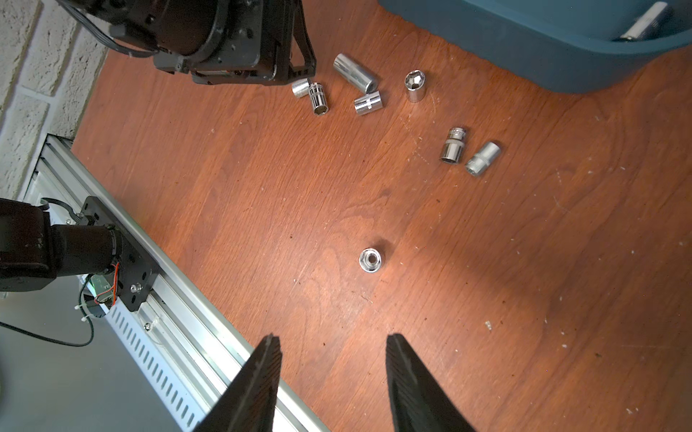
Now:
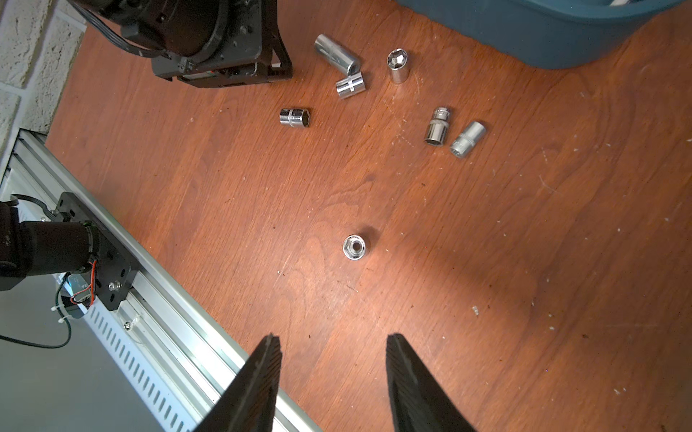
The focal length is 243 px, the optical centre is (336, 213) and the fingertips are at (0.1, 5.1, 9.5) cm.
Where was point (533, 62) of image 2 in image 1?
[548, 86]
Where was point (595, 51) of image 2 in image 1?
[609, 79]
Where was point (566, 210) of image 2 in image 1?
[579, 230]
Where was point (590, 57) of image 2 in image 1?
[605, 84]
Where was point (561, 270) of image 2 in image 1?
[574, 289]
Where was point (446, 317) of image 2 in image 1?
[459, 330]
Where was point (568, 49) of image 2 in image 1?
[583, 77]
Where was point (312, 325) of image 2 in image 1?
[327, 334]
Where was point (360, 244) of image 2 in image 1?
[376, 257]
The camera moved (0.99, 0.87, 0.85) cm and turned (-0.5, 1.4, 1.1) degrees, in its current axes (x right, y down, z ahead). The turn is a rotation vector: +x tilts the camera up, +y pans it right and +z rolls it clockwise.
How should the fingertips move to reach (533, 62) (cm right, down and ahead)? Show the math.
Same point in image 1: (548, 86)
Lens distortion: small
Without the rotation = (548, 86) rotated by (0.5, -1.4, -1.1) degrees = (536, 82)
Shift in y = 82 - 62 = 20 px
Pixels from centre = 82 - 213 = -131 px
Depth = (focal length * move down - pixels from centre * move ahead) / shift = (243 * 0.87 - (-131) * 0.85) / 20 = (211.41 - (-111.35)) / 20 = 322.76 / 20 = 16.1 cm
Right of the camera ~ 13.1 cm
Down from the camera ~ -9.4 cm
From the fingertips = (right, down, depth) - fingertips = (13.1, -9.4, 16.1) - (0.1, 5.1, 9.5) = (13.0, -14.5, 6.6) cm
Between the fingers? no
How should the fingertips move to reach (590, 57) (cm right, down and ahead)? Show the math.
Same point in image 1: (605, 84)
Lens distortion: small, but non-square pixels can throw off triangulation
Depth by eye ~ 15.4 cm
Right of the camera ~ 16.2 cm
Down from the camera ~ -9.3 cm
From the fingertips = (right, down, depth) - fingertips = (16.2, -9.3, 15.4) - (0.1, 5.1, 9.5) = (16.1, -14.4, 5.9) cm
Between the fingers? no
